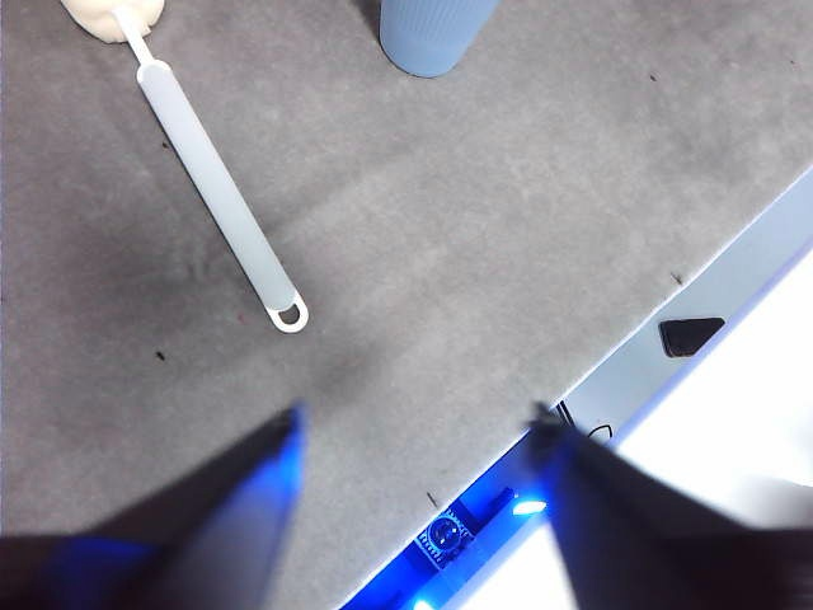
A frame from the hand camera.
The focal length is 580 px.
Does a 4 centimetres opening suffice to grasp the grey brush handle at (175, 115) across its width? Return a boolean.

True

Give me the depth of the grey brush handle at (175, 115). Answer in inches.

12.2 inches.

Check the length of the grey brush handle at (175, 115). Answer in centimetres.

16.6 centimetres.

